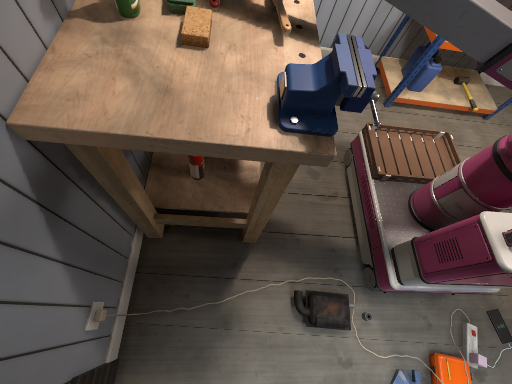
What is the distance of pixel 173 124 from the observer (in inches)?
19.47

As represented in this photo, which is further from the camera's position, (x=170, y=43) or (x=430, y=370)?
(x=430, y=370)

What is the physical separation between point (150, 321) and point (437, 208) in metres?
1.331

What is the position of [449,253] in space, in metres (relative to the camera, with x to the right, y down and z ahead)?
(0.642, 0.204, 0.834)

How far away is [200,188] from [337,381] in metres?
1.043

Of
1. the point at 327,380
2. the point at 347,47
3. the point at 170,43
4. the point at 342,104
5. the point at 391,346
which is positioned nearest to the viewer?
the point at 347,47

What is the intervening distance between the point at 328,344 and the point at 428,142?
1220 mm

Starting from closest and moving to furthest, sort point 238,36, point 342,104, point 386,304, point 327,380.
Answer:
point 342,104, point 238,36, point 327,380, point 386,304

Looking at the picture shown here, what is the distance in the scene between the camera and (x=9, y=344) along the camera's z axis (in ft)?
1.623

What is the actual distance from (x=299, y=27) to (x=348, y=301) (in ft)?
3.710

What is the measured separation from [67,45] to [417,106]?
223.0 cm

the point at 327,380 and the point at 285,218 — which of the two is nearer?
the point at 327,380

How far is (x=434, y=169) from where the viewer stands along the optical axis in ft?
4.471

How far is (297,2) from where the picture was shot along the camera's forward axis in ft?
2.452

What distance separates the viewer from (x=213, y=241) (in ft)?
4.222

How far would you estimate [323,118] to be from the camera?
541mm

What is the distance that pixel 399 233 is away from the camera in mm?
1181

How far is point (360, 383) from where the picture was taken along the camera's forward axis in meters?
1.113

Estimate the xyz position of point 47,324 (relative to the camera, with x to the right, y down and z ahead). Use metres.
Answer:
(-0.500, 0.318, 0.603)

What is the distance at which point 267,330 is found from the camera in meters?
1.149

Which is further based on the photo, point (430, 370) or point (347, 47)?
point (430, 370)

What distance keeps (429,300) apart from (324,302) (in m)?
0.620

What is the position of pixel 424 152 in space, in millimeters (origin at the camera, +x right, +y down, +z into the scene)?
(942, -221, 1406)
